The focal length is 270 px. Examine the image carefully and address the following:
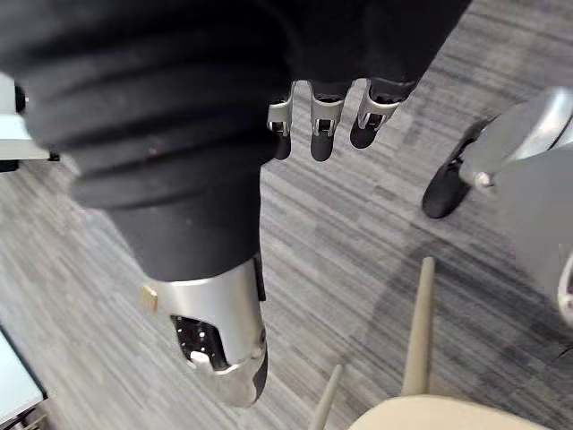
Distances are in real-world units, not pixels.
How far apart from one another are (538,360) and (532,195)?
593 millimetres

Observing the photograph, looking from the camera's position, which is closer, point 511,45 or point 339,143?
point 511,45

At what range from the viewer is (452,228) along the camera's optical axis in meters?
0.57

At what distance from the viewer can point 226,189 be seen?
83 mm

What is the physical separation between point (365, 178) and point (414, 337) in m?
0.37

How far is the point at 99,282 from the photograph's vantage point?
139.0 centimetres

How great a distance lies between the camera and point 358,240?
26.32 inches

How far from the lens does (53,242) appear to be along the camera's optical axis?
5.144 feet

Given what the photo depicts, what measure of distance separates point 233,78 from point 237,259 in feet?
0.18

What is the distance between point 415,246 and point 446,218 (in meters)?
0.09

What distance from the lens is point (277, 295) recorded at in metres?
0.83

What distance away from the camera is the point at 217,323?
3.69 inches

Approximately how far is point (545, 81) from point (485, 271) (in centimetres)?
35.4

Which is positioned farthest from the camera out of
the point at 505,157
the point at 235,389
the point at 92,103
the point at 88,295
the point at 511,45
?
the point at 88,295

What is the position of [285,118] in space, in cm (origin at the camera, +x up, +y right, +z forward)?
(6.3, 0.4, 16.1)

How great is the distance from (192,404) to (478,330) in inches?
46.17

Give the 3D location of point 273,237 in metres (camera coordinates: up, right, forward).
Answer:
(-0.037, -0.015, 0.790)

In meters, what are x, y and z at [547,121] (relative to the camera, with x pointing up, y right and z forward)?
(0.081, 0.209, 0.207)

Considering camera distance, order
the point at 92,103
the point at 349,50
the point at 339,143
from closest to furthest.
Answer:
1. the point at 92,103
2. the point at 349,50
3. the point at 339,143

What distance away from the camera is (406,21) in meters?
0.08

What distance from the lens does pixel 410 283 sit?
63.1cm

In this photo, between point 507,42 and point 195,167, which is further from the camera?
point 507,42
